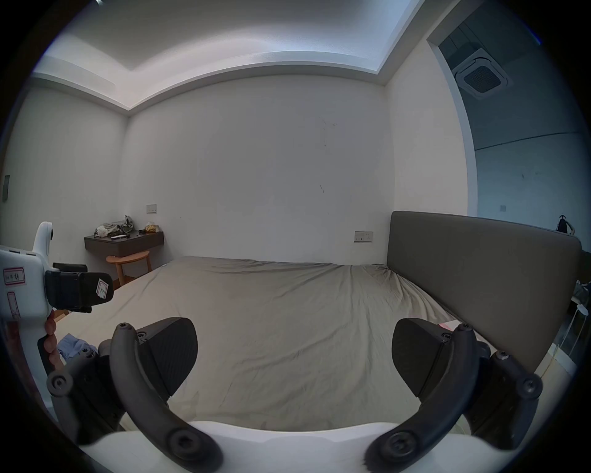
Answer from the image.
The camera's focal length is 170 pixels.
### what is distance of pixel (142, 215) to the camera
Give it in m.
About 1.50 metres.

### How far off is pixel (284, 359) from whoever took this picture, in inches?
About 19 inches.

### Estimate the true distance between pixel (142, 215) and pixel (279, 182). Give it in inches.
About 65 inches.

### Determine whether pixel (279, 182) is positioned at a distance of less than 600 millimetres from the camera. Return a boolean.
False

